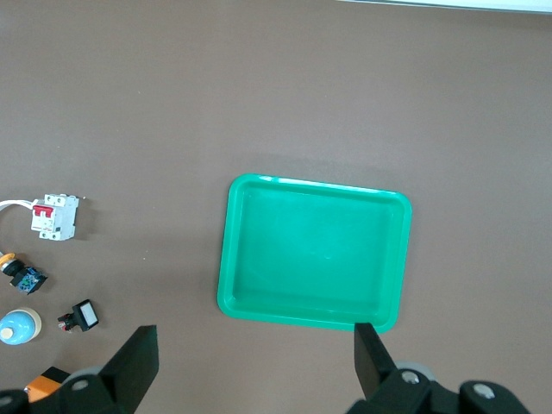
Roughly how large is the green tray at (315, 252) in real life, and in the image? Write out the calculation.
Physical span ~ 33.3 cm
Edge pixels: (222, 243), (405, 266)
Span in pixels = sqrt((405 - 222)**2 + (266 - 243)**2) = 184 px
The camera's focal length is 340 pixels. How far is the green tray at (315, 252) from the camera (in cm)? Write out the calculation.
Depth = focal length * physical span / span in pixels = 340 * 33.3 / 184 = 61.5 cm
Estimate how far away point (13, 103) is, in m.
0.608
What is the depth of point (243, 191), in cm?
60.9
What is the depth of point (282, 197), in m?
0.623
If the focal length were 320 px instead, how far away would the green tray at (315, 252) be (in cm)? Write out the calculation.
Depth = focal length * physical span / span in pixels = 320 * 33.3 / 184 = 57.9 cm
